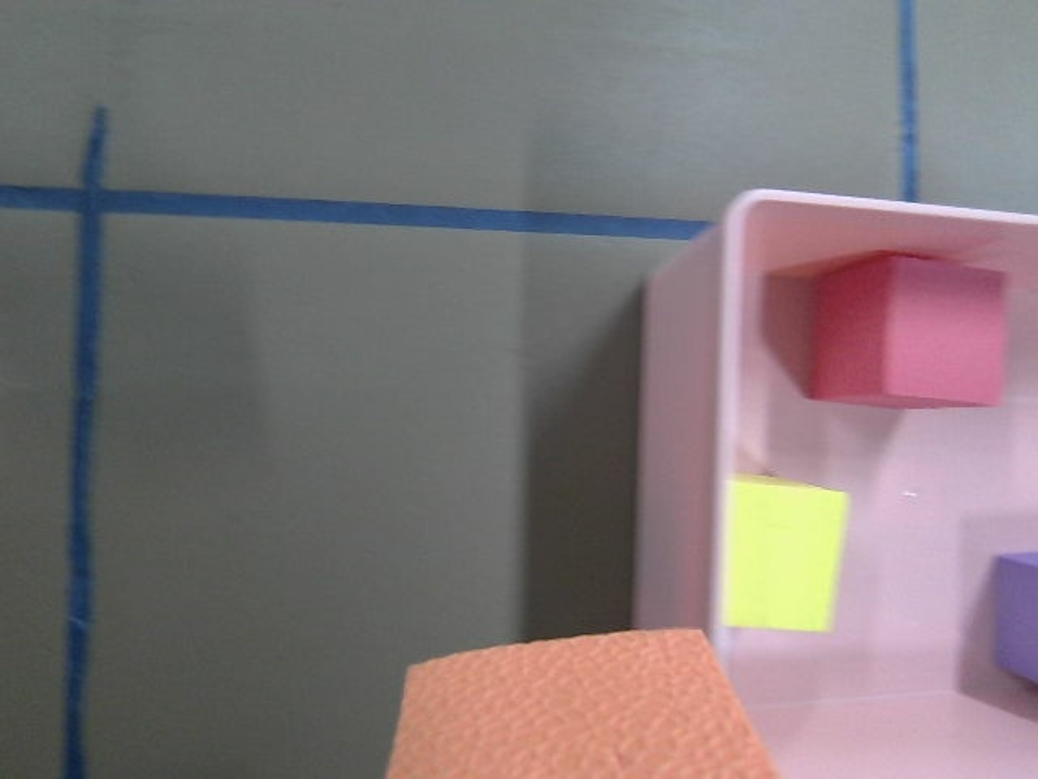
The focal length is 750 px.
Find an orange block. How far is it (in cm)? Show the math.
Pixel: (633, 705)
Opposite edges: (403, 704), (740, 704)
Apparent size = 740 - 403 = 337 px
Actual size: about 6.1 cm
Depth = focal length * actual size / apparent size = 750 * 6.1 / 337 = 13.6 cm
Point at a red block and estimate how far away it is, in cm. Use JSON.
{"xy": [910, 328], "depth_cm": 33.6}
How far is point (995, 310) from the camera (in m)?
0.346
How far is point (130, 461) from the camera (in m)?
0.324
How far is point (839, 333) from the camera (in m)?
0.369
